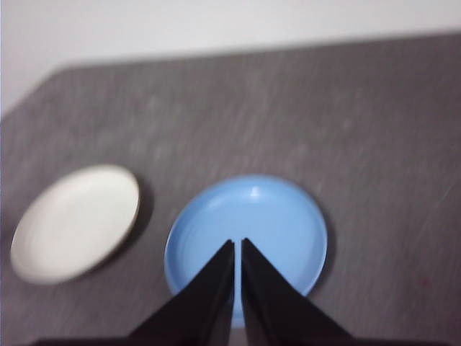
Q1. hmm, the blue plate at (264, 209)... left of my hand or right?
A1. Should be right.

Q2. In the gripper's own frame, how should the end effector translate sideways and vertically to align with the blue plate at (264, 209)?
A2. Go 38 millimeters right and 136 millimeters down.

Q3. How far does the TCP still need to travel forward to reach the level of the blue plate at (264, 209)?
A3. Approximately 290 millimeters.

